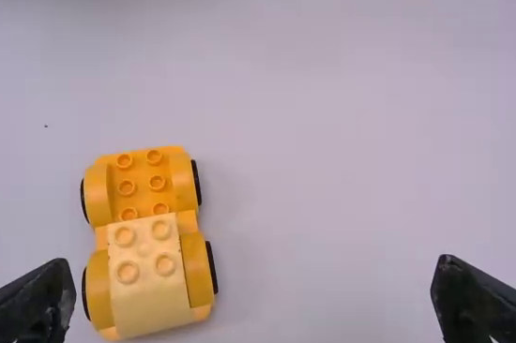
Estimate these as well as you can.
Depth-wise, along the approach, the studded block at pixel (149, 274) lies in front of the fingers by 1.8 in.
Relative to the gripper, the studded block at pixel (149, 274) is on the left.
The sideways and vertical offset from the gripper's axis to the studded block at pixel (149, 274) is 1.8 in to the left and 1.8 in down.
